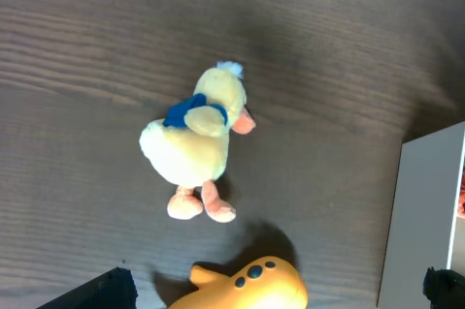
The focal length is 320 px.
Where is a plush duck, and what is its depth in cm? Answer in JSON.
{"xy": [184, 139], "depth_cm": 26.3}
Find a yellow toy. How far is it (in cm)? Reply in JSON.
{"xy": [248, 303], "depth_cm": 25.8}
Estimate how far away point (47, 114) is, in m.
0.303
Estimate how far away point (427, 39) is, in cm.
38.6
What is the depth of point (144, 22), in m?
0.329
